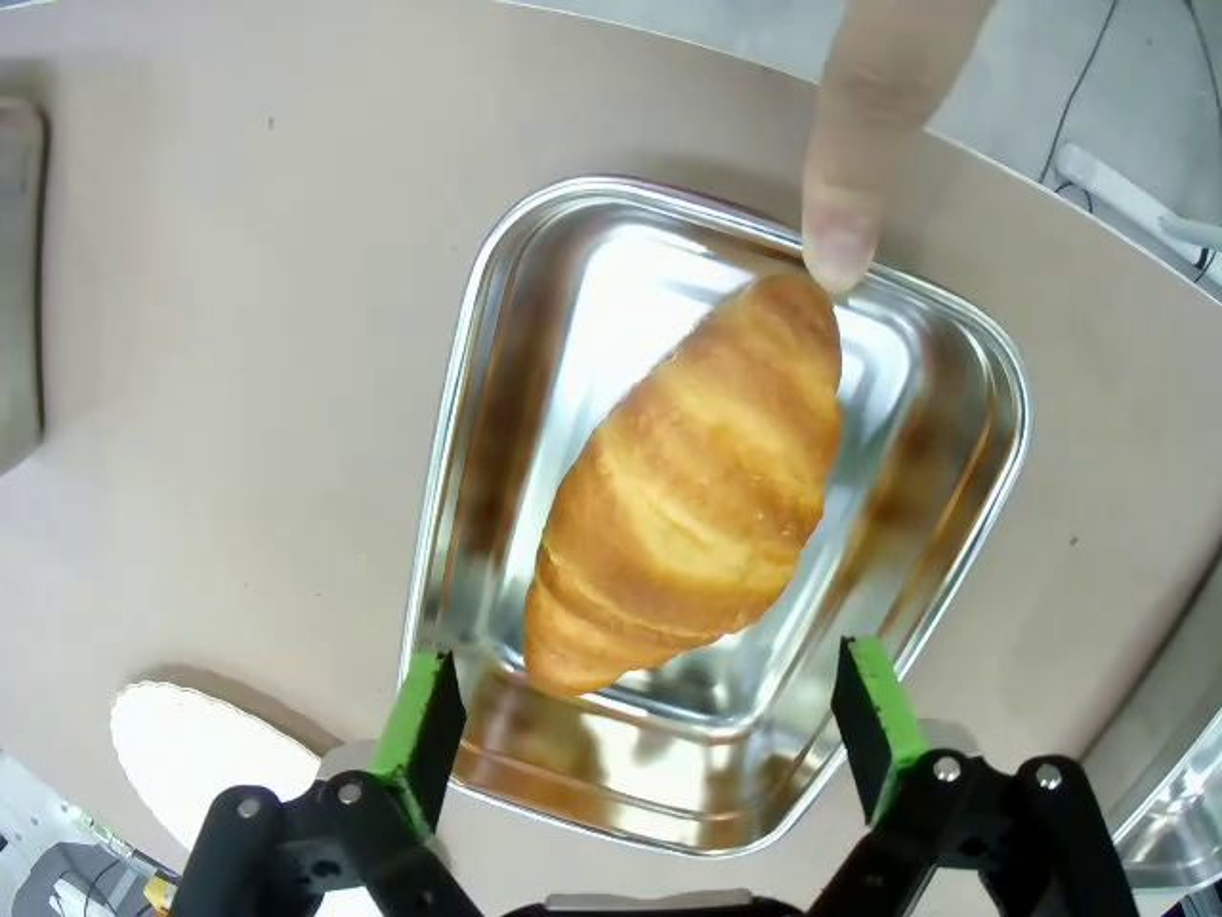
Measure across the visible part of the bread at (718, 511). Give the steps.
Actual size ≈ 6.1 cm
Opposite edges: (597, 431), (795, 563)
Size in the image = √((795 − 597)² + (563 − 431)²) = 238 px
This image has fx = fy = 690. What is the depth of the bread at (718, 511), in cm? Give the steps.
Distance = focal length × actual size / size in the image = 690 × 6.1 / 238 = 17.7 cm
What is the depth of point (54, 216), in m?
0.203
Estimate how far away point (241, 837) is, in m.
0.078
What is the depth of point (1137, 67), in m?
0.758
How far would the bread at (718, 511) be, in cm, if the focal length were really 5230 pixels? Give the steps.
Distance = focal length × actual size / size in the image = 5230 × 6.1 / 238 = 134.0 cm
